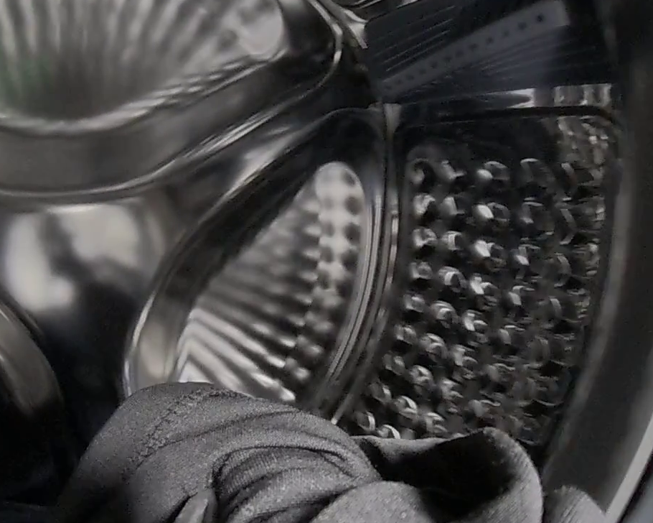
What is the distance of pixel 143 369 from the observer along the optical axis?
189 millimetres

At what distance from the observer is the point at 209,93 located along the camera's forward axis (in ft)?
0.669

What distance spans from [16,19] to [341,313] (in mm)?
316

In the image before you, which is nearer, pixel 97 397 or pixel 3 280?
pixel 3 280

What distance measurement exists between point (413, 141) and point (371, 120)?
3.9 centimetres

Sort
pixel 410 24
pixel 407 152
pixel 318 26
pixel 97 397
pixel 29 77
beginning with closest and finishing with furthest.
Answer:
pixel 29 77 → pixel 97 397 → pixel 410 24 → pixel 318 26 → pixel 407 152

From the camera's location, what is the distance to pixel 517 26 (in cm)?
16.8

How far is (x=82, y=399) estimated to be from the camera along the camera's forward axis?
0.559 ft

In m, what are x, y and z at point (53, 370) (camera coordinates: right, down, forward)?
(-0.147, 0.059, 0.161)

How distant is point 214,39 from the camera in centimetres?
21.1

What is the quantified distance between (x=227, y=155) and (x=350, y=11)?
0.527 ft

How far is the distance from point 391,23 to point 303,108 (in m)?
0.084

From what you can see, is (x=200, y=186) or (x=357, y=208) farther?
(x=357, y=208)

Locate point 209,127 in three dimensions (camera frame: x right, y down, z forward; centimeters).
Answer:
(-6.4, -7.9, 20.3)

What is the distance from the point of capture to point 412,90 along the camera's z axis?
24.0cm

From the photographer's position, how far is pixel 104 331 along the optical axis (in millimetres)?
176

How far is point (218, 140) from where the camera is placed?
0.207 metres

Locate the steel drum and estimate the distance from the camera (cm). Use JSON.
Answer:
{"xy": [47, 66], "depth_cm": 14.2}
